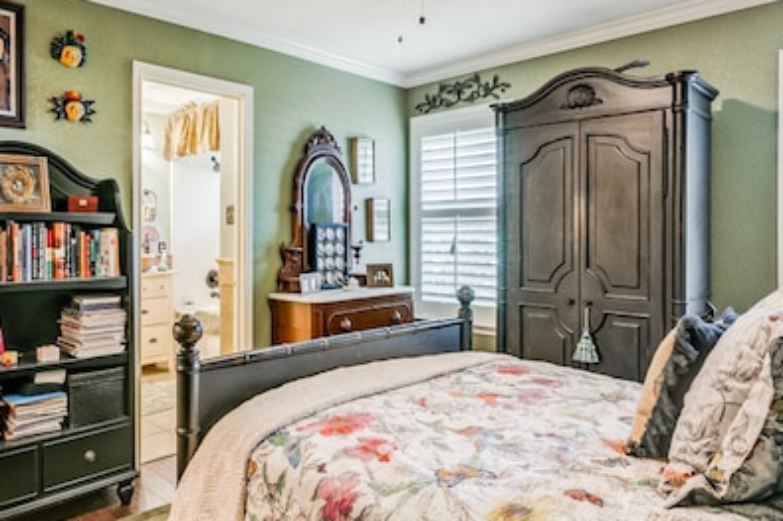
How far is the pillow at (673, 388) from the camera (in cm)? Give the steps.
Edge pixels: (708, 307), (632, 456)
Physical size ≈ 40.7 cm
Size in the image = √((708 − 632)² + (456 − 307)²) = 167 px
Focal length ≈ 580 px
Depth = focal length × physical size / size in the image = 580 × 40.7 / 167 = 141.4 cm
